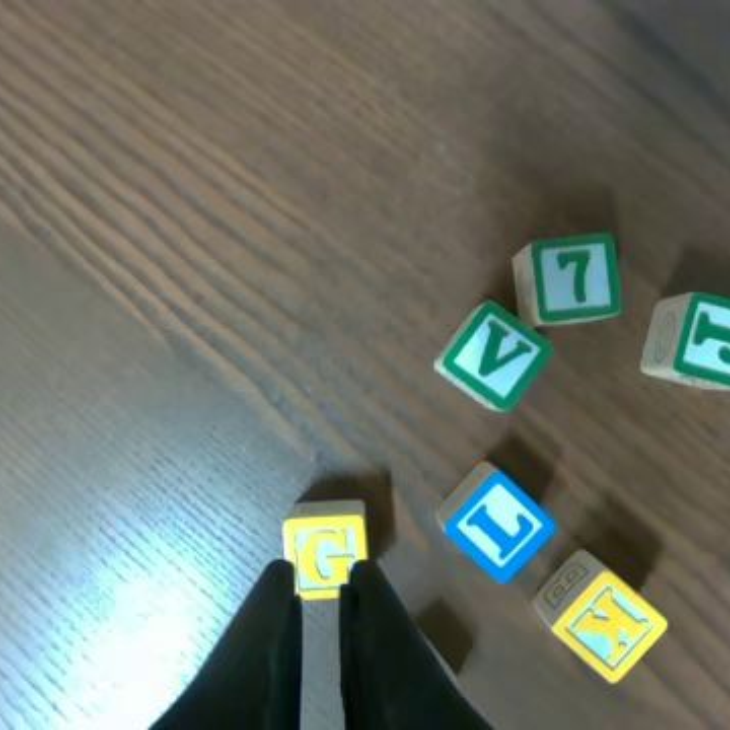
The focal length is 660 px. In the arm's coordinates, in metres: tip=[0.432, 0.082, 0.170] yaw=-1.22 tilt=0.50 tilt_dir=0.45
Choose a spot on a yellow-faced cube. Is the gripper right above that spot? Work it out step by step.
Yellow-faced cube: at (325, 544)
Spot straight below the gripper: (335, 465)
Offset right in the image: about -0.002 m
Offset up in the image: about -0.026 m
Image right, in the arm's axes = (cos(yaw), sin(yaw)) = (cos(-1.22), sin(-1.22)) = (0.344, -0.939)
Image up, in the arm's axes = (-sin(yaw), cos(yaw)) = (0.939, 0.344)
Move = offset right * image right + offset up * image up = -0.002 * (0.344, -0.939) + (-0.026) * (0.939, 0.344) = (-0.025, -0.007) m
New position = tip + move = (0.432, 0.082) + (-0.025, -0.007) = (0.407, 0.075) m
Length of the move = sqrt((-0.025)^2 + (-0.007)^2) = 0.026 m
Lined up (within 0.02 m)? 0.026 >= 0.02, so no
